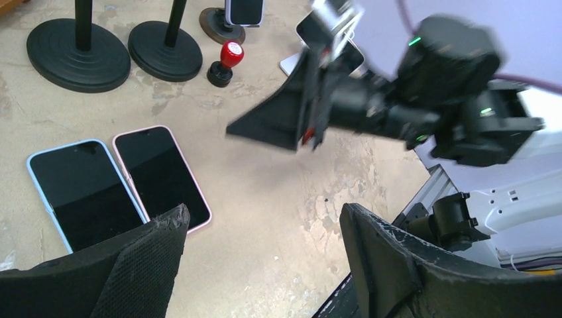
Robot, how far forward along the gripper's pointing direction is the pink-cased phone located at x=158, y=126 from your fingertips (inches)? 8.5
Robot, how far forward along the gripper's pointing direction is the phone stand located at x=164, y=50 from your fingertips (inches)? 13.4
To get my fingers lined up with the pink-cased phone located at x=158, y=126, which way and how far do I move sideways (inches)? Use signs: + is right. -6.5
Operator question: is the phone stand located at x=164, y=50 to the gripper's left in this view? yes
